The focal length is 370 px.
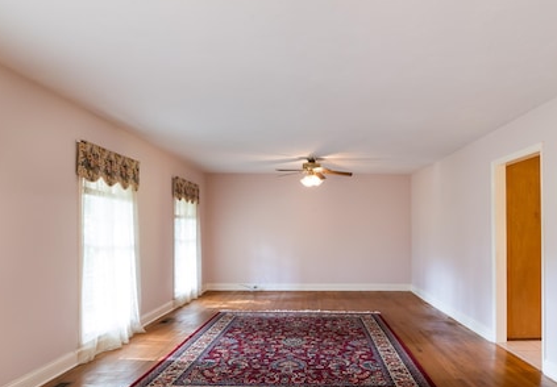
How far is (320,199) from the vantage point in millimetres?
8031

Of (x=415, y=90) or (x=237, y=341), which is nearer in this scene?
(x=415, y=90)

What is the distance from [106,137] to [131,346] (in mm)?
2372

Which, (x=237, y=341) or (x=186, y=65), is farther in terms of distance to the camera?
(x=237, y=341)

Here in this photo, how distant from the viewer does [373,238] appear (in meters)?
7.85

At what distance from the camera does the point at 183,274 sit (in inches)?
264

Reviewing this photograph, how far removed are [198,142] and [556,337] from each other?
4.72m

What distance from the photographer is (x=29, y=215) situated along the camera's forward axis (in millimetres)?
3320

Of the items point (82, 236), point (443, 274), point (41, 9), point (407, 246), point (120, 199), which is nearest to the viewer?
point (41, 9)

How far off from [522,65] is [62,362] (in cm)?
458

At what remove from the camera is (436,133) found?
4406 mm

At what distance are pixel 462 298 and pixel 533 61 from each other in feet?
11.8

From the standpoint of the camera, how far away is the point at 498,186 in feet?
13.4

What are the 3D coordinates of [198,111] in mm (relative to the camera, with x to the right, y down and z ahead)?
(-772, -803, 3903)

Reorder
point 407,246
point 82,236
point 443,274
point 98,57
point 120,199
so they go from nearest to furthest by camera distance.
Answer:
point 98,57 → point 82,236 → point 120,199 → point 443,274 → point 407,246

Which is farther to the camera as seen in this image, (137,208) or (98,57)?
(137,208)

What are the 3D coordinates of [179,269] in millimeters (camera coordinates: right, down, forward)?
(-1664, 1334, 6559)

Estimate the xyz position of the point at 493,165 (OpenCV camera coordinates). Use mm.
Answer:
(2568, -337, 4135)

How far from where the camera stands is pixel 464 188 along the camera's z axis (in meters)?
4.98

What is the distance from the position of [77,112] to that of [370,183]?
5.63m

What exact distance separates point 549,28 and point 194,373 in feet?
12.3

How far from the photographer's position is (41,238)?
344 cm

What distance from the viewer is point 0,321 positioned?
2951 millimetres
